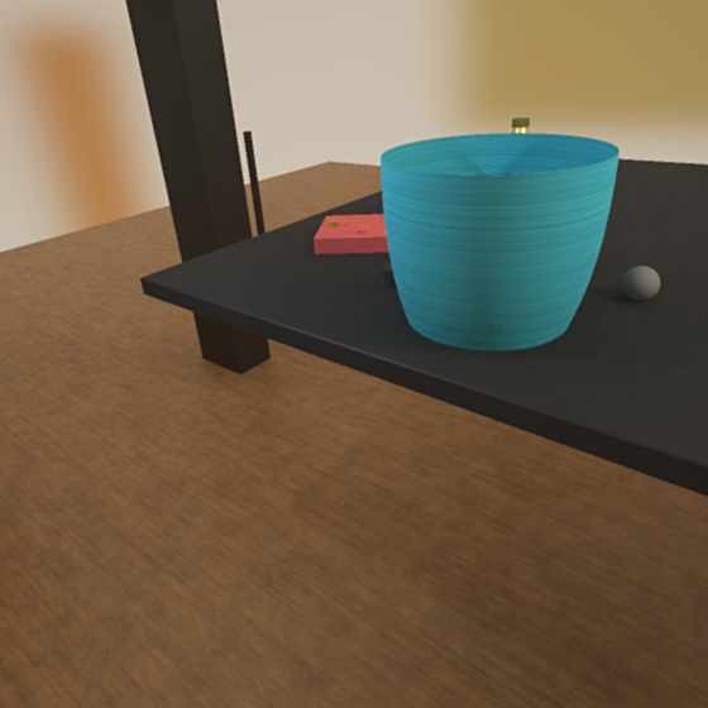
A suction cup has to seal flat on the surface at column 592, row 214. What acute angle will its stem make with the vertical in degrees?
88
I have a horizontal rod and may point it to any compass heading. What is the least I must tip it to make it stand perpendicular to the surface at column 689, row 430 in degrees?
90
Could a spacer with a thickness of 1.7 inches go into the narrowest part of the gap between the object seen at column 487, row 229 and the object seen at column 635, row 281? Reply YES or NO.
YES.
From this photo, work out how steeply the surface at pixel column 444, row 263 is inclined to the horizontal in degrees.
84
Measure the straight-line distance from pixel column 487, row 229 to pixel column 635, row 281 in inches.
10.5
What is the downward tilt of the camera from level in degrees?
29
